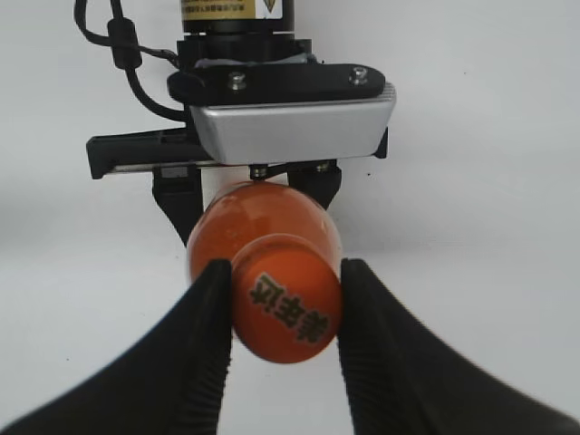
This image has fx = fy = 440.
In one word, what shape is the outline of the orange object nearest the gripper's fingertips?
Round
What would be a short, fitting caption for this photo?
Gripper above two orange objects
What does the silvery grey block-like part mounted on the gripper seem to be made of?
It seems to be made of metal.
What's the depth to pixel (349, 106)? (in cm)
~15.9 centimetres
